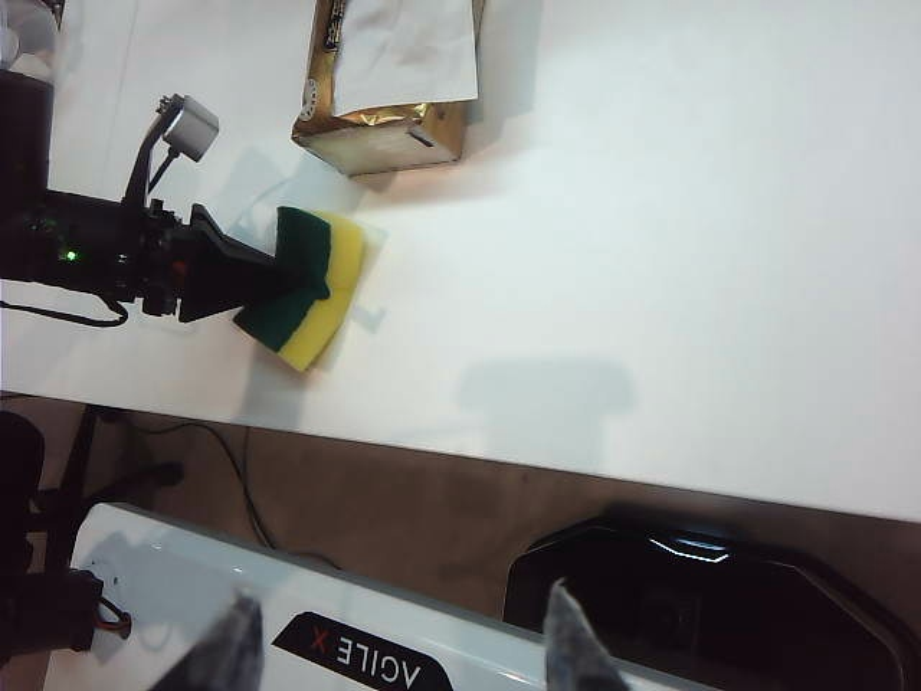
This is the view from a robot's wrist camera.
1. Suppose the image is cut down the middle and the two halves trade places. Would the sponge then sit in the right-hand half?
Yes.
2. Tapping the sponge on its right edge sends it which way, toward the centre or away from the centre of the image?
Away from the centre.
